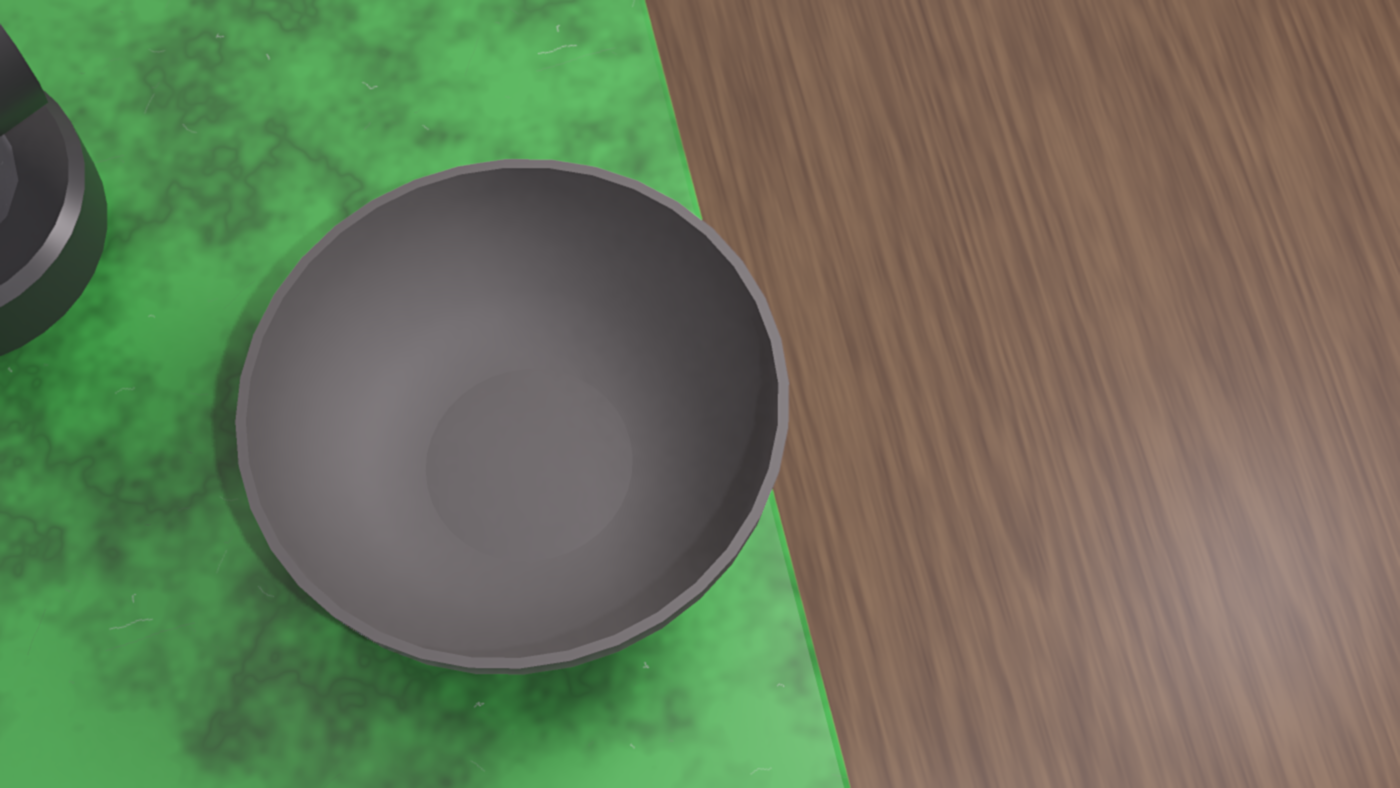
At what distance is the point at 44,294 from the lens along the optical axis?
74.5cm

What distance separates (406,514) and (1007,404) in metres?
1.004

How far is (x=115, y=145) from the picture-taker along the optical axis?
2.595 ft

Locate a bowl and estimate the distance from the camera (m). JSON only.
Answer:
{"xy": [513, 416], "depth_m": 0.742}

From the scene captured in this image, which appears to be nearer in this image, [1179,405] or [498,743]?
[498,743]

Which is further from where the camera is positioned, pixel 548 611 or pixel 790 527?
pixel 790 527

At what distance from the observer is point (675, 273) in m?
0.732

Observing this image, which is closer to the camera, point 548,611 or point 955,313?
point 548,611

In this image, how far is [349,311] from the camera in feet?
2.406

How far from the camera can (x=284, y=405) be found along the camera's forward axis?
717 mm

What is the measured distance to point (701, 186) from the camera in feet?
5.789

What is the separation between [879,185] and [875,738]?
418 mm

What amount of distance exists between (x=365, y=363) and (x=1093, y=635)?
96.6cm

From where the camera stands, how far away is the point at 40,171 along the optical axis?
0.747 metres

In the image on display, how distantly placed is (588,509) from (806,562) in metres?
0.925

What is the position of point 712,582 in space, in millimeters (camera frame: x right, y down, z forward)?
(4, 53, 671)

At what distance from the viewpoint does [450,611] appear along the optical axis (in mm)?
709

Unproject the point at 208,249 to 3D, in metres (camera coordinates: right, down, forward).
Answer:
(-0.159, -0.047, 0.774)
